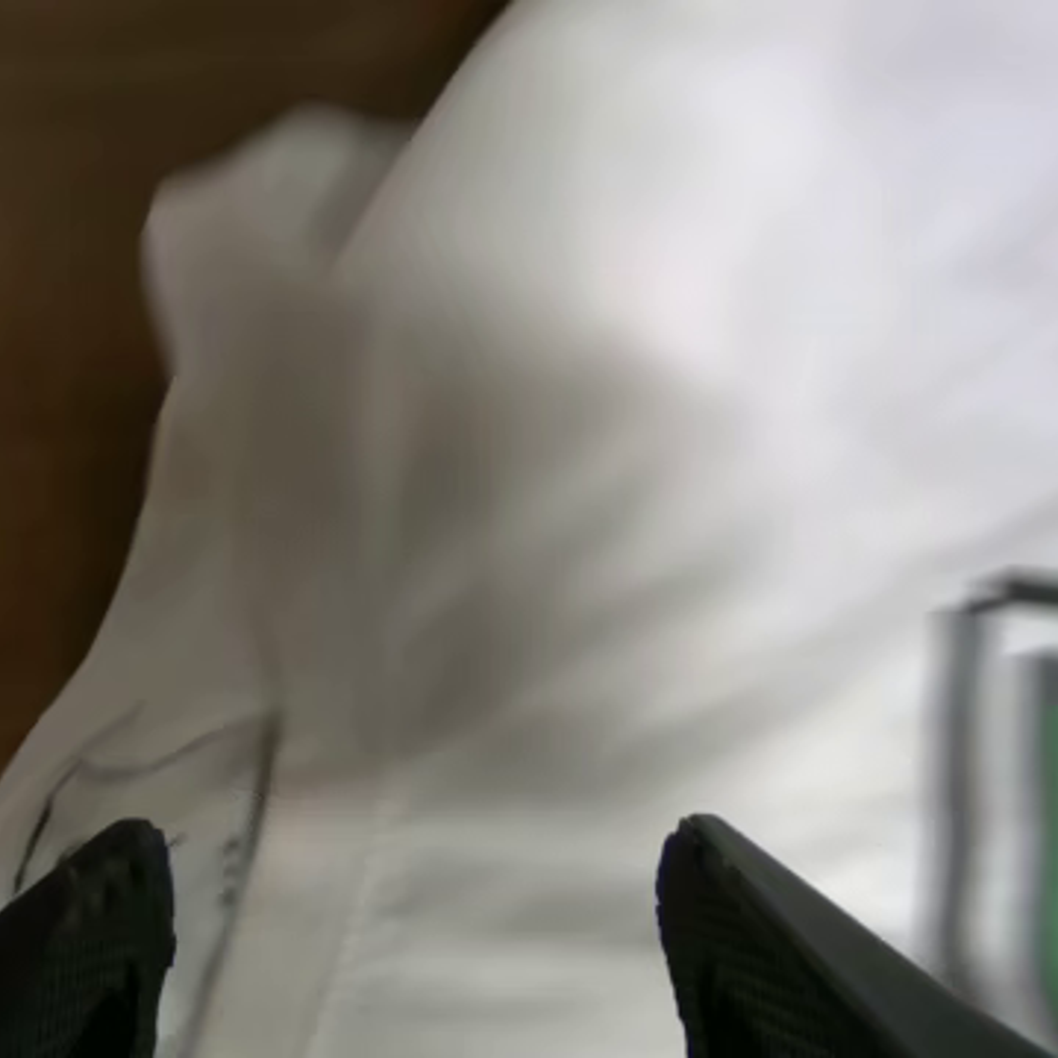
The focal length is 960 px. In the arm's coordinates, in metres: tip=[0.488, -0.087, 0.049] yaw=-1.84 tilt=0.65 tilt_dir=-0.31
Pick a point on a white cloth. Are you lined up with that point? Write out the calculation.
White cloth: at (818, 310)
Spot straight below the gripper: (399, 813)
Error right in the image: about 0.072 m
Error up in the image: about 0.085 m
Image right, in the arm's axes = (cos(yaw), sin(yaw)) = (cos(-1.84), sin(-1.84)) = (-0.266, -0.964)
Image up, in the arm's axes = (-sin(yaw), cos(yaw)) = (0.964, -0.266)
Move = error right * image right + error up * image up = 0.072 * (-0.266, -0.964) + 0.085 * (0.964, -0.266) = (0.063, -0.092) m
Target = tip + move = (0.488, -0.087) + (0.063, -0.092) = (0.551, -0.179) m
Length of the move = sqrt(0.063^2 + (-0.092)^2) = 0.112 m
Lined up (within 0.02 m)? 0.112 >= 0.02, so no
